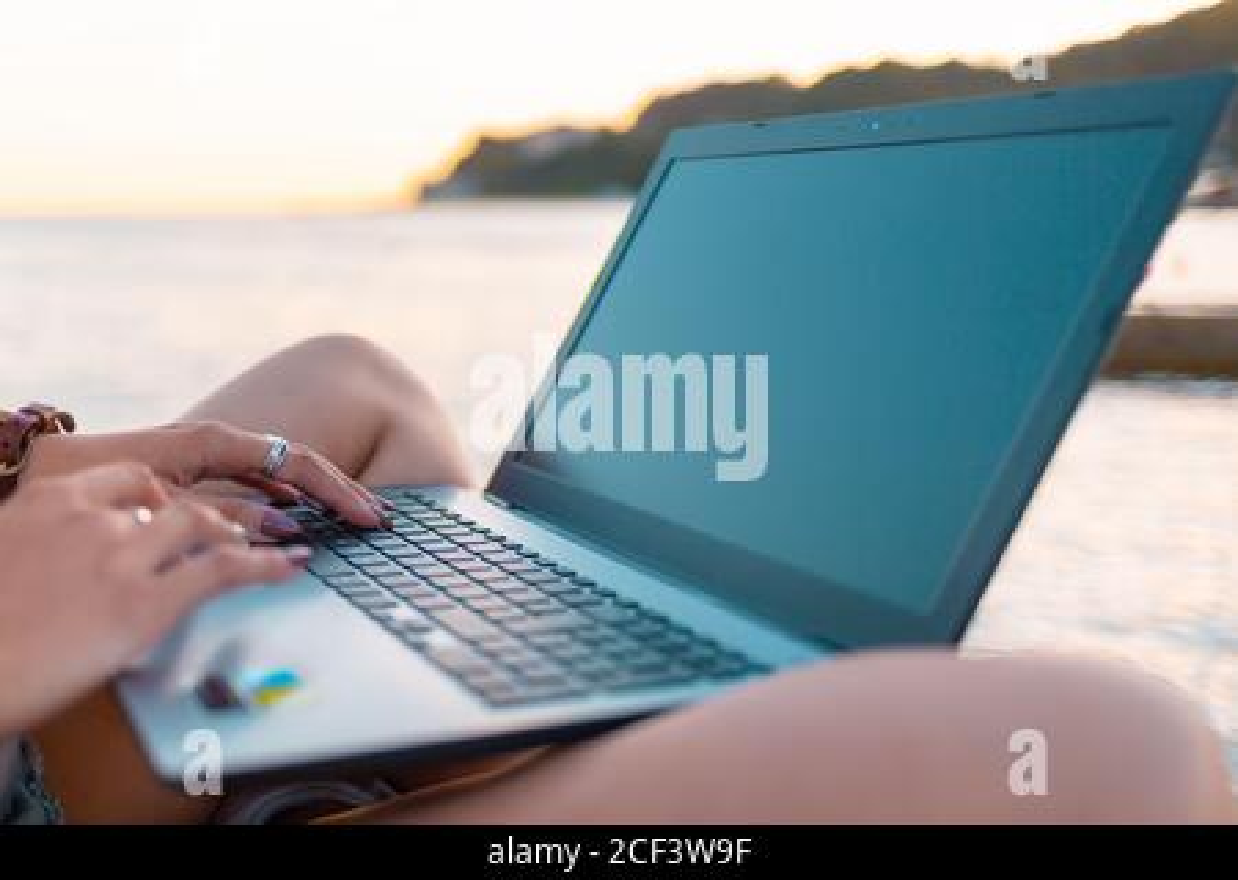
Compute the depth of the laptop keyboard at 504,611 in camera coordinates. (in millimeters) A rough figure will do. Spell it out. eight hundred ninety-six millimetres
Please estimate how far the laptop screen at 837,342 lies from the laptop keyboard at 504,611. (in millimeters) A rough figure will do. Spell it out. one hundred sixty-eight millimetres
